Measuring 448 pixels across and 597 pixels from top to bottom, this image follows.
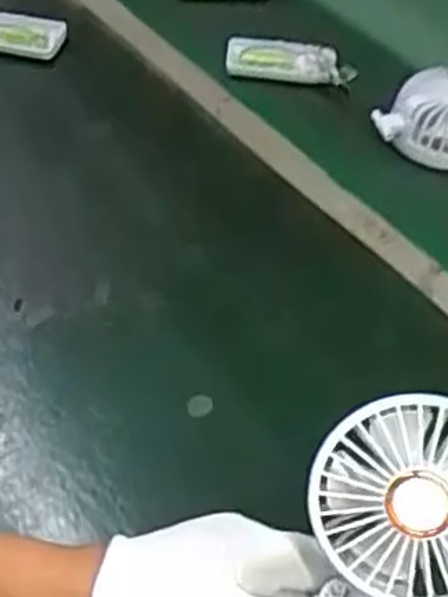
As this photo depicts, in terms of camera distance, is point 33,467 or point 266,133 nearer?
point 33,467

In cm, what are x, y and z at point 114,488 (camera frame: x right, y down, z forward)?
(-6.6, 11.4, 47.8)

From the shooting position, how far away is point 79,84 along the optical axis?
69.6cm

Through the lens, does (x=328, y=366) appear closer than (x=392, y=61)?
Yes

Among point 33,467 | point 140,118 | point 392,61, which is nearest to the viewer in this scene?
point 33,467

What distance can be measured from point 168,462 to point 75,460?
0.057 m

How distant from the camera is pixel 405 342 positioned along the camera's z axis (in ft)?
1.718

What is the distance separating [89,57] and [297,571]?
1.656ft

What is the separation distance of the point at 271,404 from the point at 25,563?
0.642ft

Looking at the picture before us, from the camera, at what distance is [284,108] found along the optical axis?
75.0cm

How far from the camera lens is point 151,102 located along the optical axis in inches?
26.96

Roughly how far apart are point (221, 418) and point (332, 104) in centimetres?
34.3

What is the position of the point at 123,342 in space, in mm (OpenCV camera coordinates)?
(-67, 30, 541)

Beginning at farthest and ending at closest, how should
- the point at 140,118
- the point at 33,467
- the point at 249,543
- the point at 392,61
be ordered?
the point at 392,61 > the point at 140,118 > the point at 33,467 > the point at 249,543

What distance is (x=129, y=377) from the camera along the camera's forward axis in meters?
0.524

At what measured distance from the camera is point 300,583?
1.227ft

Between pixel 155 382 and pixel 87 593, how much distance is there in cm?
18.5

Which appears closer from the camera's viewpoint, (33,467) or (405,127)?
(33,467)

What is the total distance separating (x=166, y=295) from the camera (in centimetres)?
57.1

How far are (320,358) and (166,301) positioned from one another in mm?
114

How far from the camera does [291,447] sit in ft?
1.616

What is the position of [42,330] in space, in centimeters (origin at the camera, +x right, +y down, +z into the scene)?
(-12.4, 2.2, 54.6)

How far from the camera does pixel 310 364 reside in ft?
1.715
